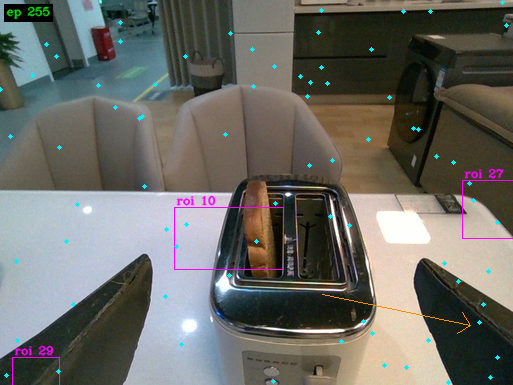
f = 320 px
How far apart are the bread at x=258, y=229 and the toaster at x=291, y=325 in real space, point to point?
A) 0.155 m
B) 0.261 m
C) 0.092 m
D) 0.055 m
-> C
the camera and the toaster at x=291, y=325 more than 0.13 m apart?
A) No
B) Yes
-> B
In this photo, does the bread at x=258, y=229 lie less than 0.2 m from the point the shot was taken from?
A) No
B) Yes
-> A
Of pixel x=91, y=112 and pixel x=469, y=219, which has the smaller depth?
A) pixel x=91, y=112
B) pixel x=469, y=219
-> B
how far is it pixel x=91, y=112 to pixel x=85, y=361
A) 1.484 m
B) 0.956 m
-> B
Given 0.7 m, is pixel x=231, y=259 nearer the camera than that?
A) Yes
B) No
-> A
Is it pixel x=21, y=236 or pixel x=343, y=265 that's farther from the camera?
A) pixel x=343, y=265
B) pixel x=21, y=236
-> B
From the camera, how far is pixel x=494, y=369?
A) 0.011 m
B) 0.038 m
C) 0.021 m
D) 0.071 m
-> D
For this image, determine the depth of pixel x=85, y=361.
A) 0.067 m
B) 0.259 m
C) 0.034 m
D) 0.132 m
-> A
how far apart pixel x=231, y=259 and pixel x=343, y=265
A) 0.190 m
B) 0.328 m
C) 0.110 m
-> C
